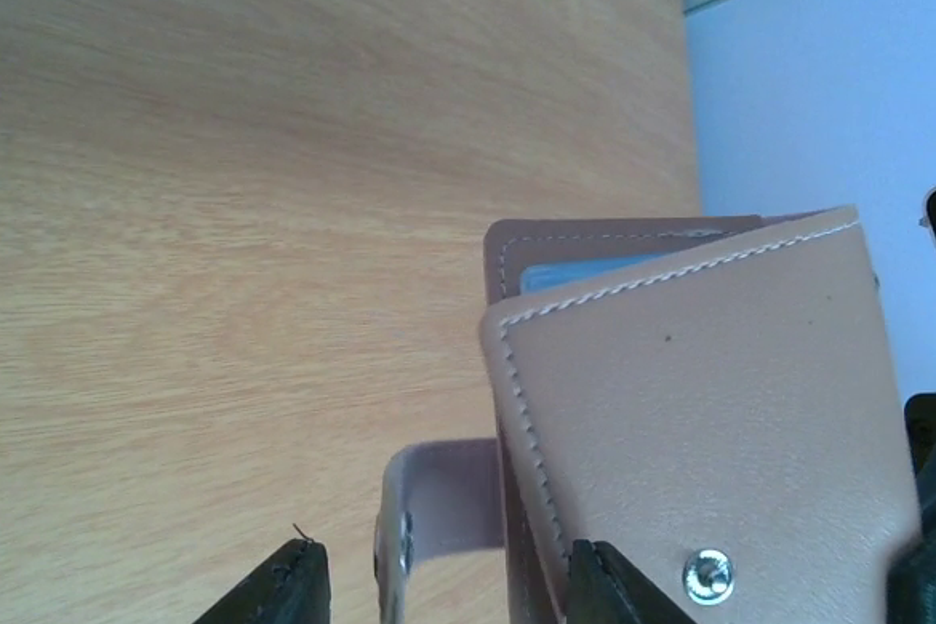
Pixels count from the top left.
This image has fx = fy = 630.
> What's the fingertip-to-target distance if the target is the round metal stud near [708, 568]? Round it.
Roughly 4 centimeters.
